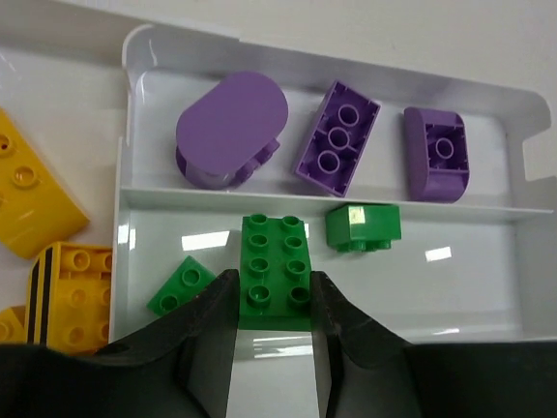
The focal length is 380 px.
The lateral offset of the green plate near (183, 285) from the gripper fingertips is 4.9 cm left.
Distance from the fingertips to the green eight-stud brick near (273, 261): 1.4 cm.
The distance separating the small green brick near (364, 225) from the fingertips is 7.1 cm.
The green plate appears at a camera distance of 18.3 cm.
